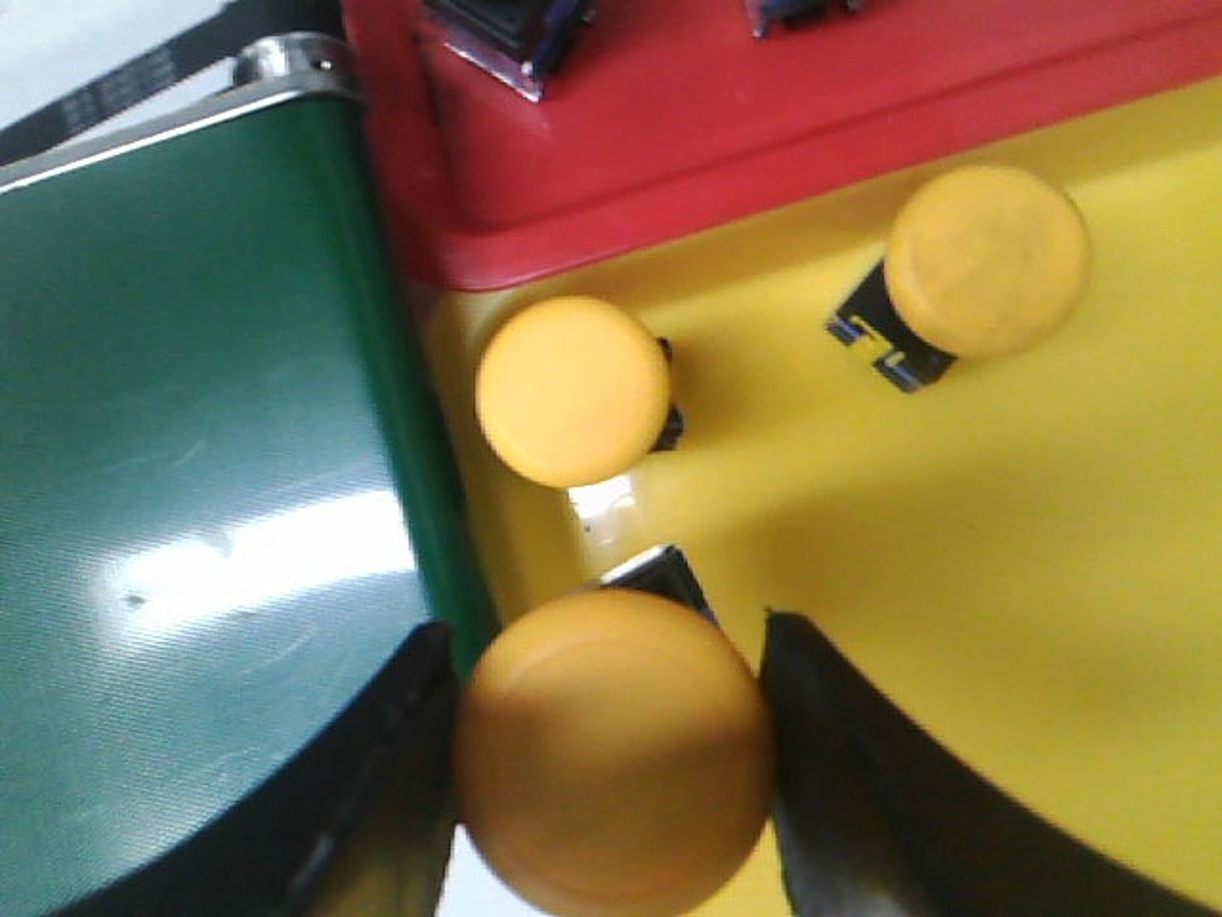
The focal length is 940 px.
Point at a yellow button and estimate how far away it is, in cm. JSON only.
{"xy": [986, 262], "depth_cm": 17.9}
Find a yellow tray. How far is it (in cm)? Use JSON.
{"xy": [999, 533], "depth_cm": 24.9}
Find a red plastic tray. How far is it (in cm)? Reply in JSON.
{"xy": [680, 125], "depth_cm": 25.9}
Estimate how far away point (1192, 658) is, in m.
0.244
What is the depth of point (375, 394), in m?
0.196
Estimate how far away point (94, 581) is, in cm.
19.8
